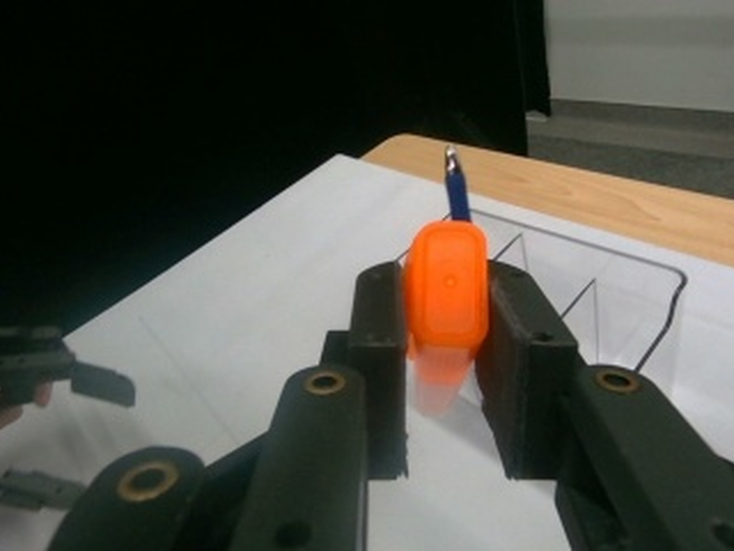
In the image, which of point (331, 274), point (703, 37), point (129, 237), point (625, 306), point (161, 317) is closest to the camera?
point (625, 306)

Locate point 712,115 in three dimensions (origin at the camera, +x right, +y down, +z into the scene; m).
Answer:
(1.023, -0.473, 1.411)

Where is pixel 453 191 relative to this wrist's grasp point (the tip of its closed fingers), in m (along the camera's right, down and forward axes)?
(0.032, -0.054, 0.157)

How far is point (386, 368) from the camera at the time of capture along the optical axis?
0.077 m

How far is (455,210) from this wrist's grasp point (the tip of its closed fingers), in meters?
0.169

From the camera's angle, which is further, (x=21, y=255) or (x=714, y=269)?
(x=21, y=255)

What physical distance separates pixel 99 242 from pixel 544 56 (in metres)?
1.503

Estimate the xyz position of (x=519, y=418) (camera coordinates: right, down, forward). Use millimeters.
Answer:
(24, 22, 76)

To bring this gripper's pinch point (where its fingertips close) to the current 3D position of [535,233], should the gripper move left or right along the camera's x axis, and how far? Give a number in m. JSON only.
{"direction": "right", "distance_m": 0.070}

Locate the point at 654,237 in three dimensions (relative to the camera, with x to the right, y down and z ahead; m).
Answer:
(0.227, -0.030, 0.379)

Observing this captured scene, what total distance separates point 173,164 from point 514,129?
0.875 m

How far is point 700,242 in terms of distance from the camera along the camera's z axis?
0.360 metres

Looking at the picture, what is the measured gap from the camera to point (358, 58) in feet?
4.013

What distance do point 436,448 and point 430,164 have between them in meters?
0.371

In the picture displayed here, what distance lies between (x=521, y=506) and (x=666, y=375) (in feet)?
0.314

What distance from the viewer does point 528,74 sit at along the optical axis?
173.4 cm

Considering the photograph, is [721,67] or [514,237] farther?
[721,67]

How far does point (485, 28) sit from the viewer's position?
119.1 cm

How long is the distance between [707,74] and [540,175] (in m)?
1.277

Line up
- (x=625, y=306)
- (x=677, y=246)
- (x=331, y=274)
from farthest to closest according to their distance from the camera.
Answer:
(x=331, y=274) → (x=677, y=246) → (x=625, y=306)

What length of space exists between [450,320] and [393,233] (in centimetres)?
37.3

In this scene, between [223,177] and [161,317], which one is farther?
[223,177]

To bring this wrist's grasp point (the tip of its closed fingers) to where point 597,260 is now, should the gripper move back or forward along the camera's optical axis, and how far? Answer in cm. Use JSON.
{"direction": "forward", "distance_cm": 11.5}

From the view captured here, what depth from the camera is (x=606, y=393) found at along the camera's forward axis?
67 millimetres

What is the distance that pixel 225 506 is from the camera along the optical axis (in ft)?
0.209

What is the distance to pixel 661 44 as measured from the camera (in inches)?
55.27

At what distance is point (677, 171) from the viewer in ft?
4.486
